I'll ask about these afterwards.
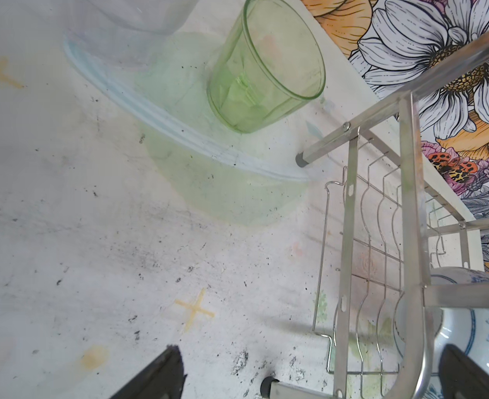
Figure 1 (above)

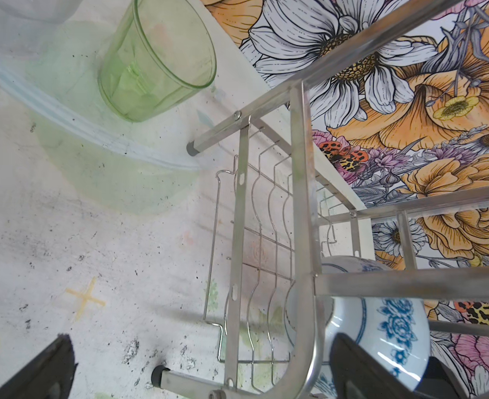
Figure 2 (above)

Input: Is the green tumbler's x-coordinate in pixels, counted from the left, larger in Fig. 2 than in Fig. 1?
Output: no
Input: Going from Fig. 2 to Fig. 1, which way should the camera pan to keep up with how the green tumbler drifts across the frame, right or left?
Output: right
